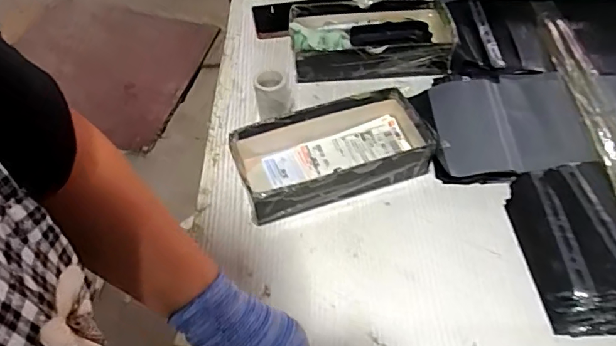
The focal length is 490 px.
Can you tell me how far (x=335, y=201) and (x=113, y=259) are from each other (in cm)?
24.8

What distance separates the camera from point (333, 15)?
0.706 meters

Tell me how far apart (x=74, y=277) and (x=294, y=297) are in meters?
0.268

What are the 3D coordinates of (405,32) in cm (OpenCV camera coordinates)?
(13.7, -19.8, 67.6)

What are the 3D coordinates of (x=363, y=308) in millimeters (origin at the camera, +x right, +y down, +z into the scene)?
(54, 132, 476)

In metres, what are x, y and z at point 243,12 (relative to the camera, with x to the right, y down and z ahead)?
(-0.103, -0.258, 0.776)

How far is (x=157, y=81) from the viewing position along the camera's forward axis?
6.610 feet

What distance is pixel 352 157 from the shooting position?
594mm

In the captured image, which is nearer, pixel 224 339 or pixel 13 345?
pixel 13 345

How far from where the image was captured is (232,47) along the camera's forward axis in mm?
728

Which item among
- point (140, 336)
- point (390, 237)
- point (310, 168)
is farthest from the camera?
point (140, 336)

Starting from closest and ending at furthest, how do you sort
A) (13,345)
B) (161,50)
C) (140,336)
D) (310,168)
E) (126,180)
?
1. (13,345)
2. (126,180)
3. (310,168)
4. (140,336)
5. (161,50)

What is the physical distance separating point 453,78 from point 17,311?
570mm

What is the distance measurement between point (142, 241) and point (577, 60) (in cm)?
61.7

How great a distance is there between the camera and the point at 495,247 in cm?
51.4

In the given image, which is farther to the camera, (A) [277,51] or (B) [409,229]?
(A) [277,51]

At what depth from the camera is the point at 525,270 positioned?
0.497 metres

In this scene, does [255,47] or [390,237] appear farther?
[255,47]

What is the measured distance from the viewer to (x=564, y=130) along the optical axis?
0.594 metres

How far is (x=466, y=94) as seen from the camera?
25.23 inches

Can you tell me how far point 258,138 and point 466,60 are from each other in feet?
1.004

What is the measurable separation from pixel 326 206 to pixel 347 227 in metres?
0.035

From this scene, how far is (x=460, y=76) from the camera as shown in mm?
645
